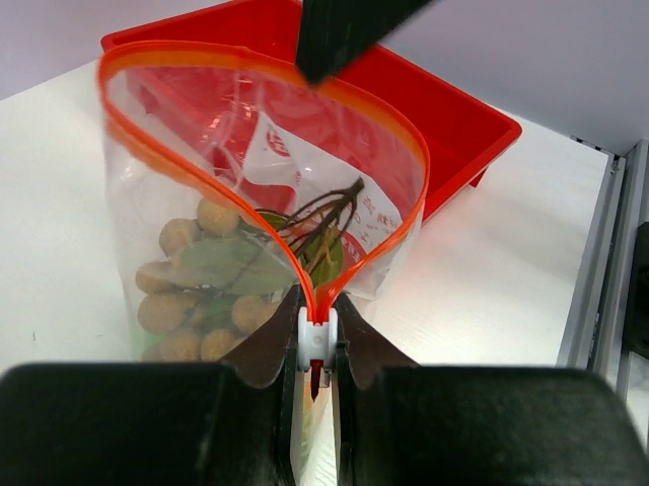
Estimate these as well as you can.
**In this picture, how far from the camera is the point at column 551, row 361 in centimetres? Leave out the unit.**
36.4

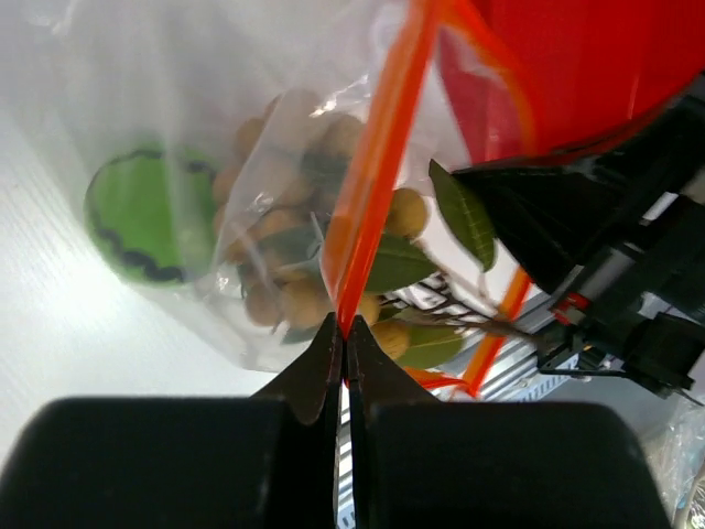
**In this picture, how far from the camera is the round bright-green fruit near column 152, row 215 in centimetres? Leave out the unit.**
28.3

